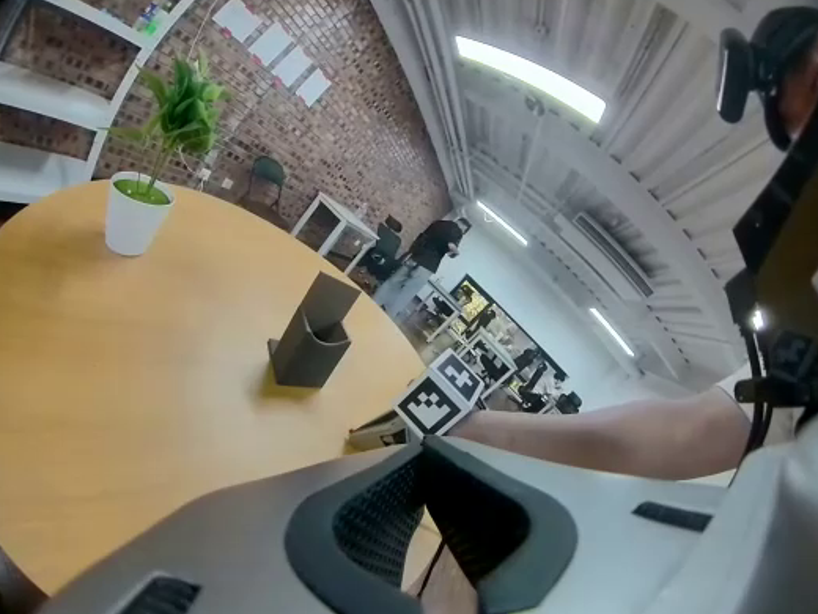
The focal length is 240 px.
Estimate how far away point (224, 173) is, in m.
1.331
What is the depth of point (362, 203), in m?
2.833
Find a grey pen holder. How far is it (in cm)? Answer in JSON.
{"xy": [310, 337], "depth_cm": 27.9}
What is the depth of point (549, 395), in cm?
368.1
